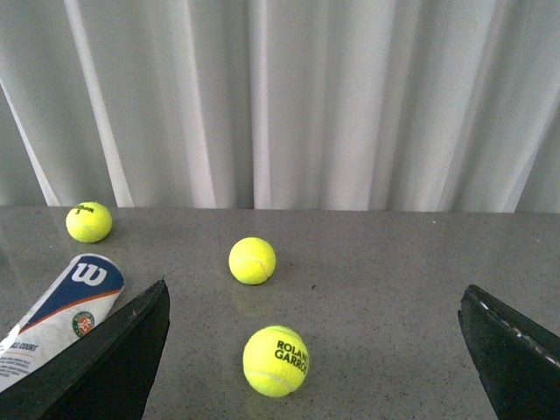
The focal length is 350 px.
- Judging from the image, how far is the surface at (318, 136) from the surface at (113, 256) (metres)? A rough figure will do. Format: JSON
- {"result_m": 0.42}
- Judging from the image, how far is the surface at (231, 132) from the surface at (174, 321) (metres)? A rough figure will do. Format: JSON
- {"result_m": 0.36}
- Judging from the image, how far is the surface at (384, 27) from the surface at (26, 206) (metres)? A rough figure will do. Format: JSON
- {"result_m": 0.77}
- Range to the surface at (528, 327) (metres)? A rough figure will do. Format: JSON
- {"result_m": 0.08}
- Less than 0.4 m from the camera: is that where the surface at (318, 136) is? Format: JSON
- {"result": false}
